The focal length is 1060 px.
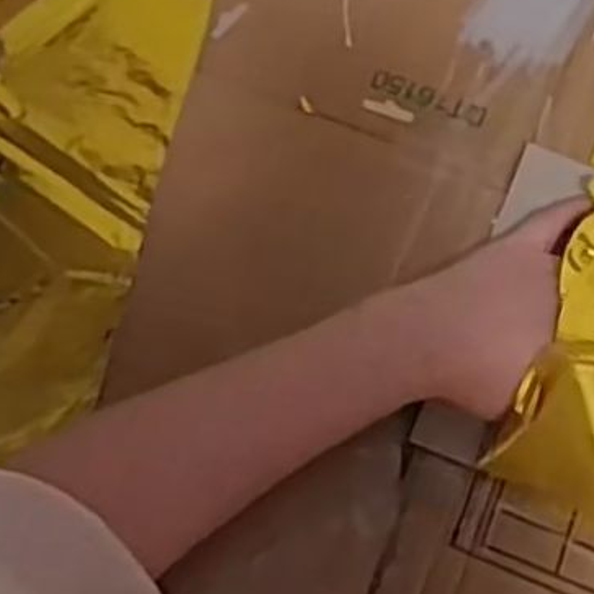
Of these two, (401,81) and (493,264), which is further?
(401,81)

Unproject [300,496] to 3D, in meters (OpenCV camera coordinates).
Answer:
(0.002, 0.083, 0.469)

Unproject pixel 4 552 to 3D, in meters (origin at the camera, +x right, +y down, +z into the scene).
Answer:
(-0.099, 0.085, 0.389)

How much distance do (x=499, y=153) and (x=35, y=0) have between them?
0.270 m

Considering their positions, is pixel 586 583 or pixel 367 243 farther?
pixel 367 243

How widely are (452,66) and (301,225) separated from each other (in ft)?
0.401

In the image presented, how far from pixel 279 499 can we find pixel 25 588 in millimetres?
119

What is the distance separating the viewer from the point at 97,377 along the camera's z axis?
49.3 centimetres

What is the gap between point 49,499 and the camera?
1.320ft

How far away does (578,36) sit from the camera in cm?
55.2

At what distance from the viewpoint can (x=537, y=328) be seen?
1.508 ft

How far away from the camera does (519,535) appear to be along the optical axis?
46.0cm

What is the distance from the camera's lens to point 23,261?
517 mm

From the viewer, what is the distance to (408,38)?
1.826 feet

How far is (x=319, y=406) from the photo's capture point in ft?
1.470

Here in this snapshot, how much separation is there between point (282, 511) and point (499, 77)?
0.244 metres

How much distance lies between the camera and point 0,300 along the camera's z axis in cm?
51.5

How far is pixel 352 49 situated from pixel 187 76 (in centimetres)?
8.8

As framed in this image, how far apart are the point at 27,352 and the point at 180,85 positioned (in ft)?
0.506

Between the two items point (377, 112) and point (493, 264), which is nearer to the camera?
point (493, 264)

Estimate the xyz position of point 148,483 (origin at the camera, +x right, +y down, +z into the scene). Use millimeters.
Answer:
(-58, 72, 443)
